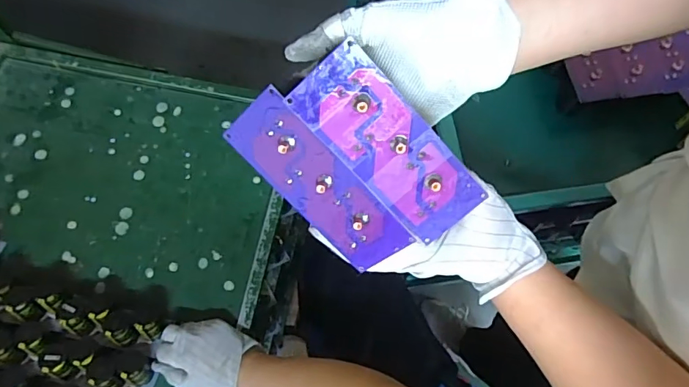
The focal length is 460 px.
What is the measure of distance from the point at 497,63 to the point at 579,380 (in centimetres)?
21.2

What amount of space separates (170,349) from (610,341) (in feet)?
1.655

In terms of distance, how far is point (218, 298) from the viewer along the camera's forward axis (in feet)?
2.218

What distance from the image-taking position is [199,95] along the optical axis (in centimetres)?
78.0

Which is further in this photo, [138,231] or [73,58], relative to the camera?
[73,58]

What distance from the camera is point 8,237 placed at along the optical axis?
2.298ft

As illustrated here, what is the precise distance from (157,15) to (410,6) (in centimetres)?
146.3

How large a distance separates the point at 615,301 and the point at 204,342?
1.536 feet

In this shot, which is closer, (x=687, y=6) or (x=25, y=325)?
(x=687, y=6)

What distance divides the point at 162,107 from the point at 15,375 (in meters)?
0.436

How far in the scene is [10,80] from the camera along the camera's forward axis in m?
0.793

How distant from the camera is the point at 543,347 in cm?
32.2

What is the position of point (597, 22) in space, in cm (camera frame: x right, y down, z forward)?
(15.4, -10.4, 28.4)

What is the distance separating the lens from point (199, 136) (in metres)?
0.766

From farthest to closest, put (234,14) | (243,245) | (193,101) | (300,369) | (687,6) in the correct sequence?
(234,14) → (193,101) → (243,245) → (300,369) → (687,6)

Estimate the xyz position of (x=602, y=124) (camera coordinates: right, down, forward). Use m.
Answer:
(0.367, -0.099, 0.662)

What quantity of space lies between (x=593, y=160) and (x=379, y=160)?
1.639 ft

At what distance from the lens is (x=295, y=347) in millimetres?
1018

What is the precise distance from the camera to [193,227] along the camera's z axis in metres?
0.712

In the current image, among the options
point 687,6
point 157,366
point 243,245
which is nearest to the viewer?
point 687,6

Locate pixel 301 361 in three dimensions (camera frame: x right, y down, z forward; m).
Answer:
(-0.052, 0.205, 0.567)

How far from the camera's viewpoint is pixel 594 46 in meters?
0.304

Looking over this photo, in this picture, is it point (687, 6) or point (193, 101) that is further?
point (193, 101)
